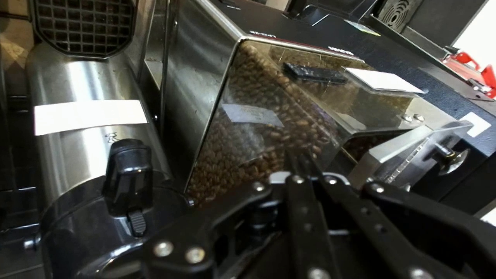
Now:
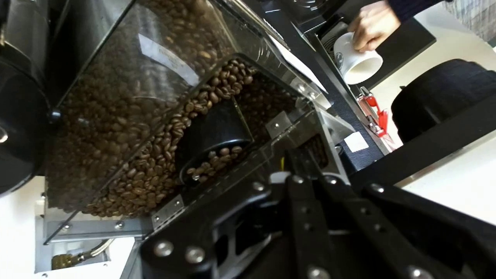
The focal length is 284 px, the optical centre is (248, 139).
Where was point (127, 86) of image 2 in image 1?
[244, 171]
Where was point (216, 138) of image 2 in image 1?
hidden
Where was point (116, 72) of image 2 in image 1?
[228, 158]
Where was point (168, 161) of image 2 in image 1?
hidden
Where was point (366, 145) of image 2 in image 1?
[488, 124]
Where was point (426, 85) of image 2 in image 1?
out of view
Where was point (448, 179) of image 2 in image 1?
out of view
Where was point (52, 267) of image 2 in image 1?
out of view
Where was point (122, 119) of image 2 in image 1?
hidden
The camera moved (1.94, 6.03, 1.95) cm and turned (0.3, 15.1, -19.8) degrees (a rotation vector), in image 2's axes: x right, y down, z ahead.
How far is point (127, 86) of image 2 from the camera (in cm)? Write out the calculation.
In image 1: (244, 171)
Lens distortion: small
With the camera's turn undone = (244, 171) rotated by (-0.3, -15.1, 19.8) degrees = (157, 157)
Disparity in y = 157 - 86 = 71 px
Pixels from centre = 157 - 139 = 18 px
Depth = (focal length * move down - pixels from centre * move ahead) / disparity = (284 * 6.03 - 18 * 1.95) / 71 = (1712.52 - 35.1) / 71 = 1677.42 / 71 = 23.6 cm
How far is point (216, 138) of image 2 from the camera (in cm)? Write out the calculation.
In image 1: hidden, so can't triangulate
Estimated depth: about 26.2 cm
